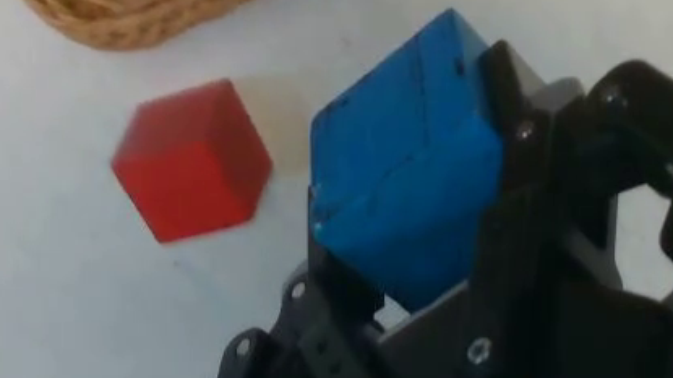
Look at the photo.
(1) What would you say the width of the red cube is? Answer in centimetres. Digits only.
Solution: 7
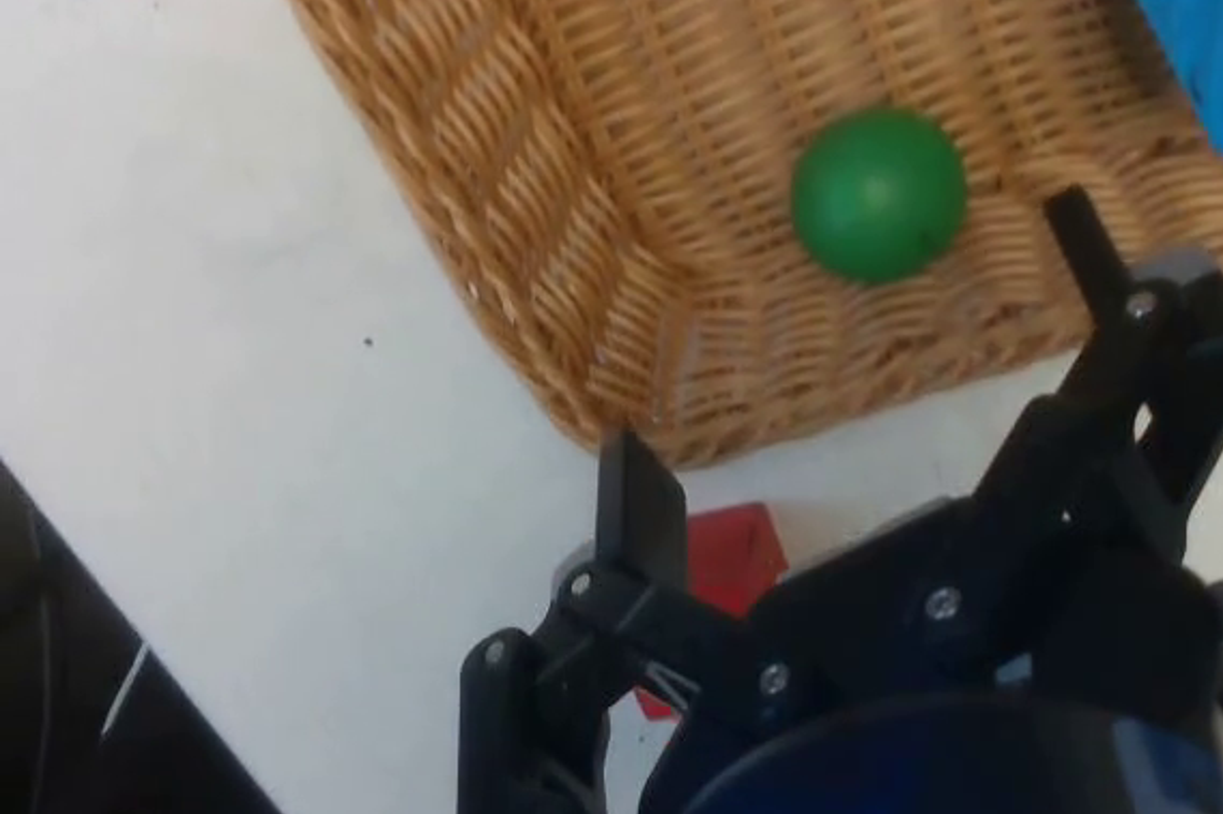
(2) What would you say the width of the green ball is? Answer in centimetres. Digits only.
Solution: 4
